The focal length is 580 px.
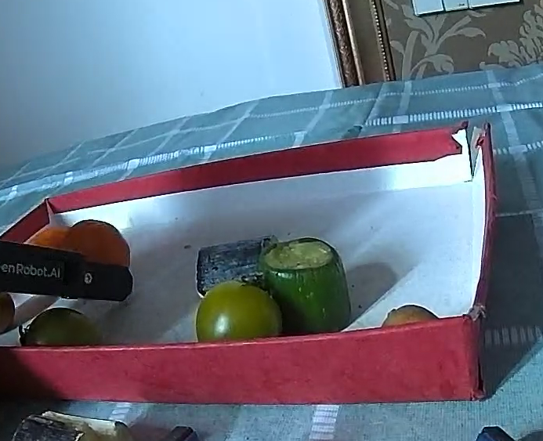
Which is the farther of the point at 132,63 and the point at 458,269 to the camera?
the point at 132,63

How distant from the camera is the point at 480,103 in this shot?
1.612 ft

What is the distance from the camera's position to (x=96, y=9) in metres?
0.928

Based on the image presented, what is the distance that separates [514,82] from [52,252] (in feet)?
1.569

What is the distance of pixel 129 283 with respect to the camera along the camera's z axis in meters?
0.255

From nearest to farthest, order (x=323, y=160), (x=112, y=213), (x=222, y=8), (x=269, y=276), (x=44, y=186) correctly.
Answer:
(x=269, y=276)
(x=323, y=160)
(x=112, y=213)
(x=44, y=186)
(x=222, y=8)

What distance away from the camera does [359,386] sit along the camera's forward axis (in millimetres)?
186

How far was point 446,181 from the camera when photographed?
332 mm

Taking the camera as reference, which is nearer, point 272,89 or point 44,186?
point 44,186

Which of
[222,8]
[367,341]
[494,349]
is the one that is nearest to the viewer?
[367,341]

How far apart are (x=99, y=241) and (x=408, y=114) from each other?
0.309m

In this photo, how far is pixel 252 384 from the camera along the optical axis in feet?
0.651

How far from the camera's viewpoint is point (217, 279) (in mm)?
246

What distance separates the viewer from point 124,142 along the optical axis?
2.336ft

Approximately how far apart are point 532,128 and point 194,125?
39.5cm

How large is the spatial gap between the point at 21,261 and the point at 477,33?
32.14 inches

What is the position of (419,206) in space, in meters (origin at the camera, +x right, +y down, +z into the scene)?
(0.081, -0.009, 0.316)

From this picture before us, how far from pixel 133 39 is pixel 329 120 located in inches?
21.03

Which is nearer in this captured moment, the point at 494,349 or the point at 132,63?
the point at 494,349

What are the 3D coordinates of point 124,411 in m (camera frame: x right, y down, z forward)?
(-0.061, 0.076, 0.225)

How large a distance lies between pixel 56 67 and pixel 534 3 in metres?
0.804

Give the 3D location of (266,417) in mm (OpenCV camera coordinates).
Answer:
(-2, 70, 202)

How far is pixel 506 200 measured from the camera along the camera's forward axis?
31.0 centimetres
